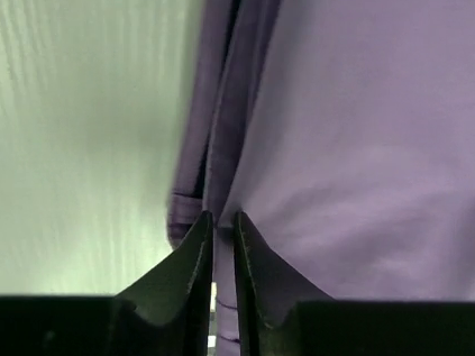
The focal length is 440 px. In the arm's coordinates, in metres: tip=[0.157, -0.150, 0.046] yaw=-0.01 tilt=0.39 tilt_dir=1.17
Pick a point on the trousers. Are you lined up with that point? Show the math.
Trousers: at (410, 69)
Where the gripper would land: (210, 182)
Error right in the image ≈ 0.081 m
Error up in the image ≈ 0.040 m
Image right, in the arm's axes = (cos(yaw), sin(yaw)) = (cos(-0.01), sin(-0.01)) = (1.000, -0.010)
Image up, in the arm's axes = (-sin(yaw), cos(yaw)) = (0.010, 1.000)
Move = error right × image right + error up × image up = 0.081 × (1.000, -0.010) + 0.040 × (0.010, 1.000) = (0.081, 0.039) m
New position = tip + move = (0.157, -0.150) + (0.081, 0.039) = (0.238, -0.111) m
Length of the move = √(0.081² + 0.039²) = 0.090 m
Lined up (within 0.02 m)? 0.090 ≥ 0.02, so no
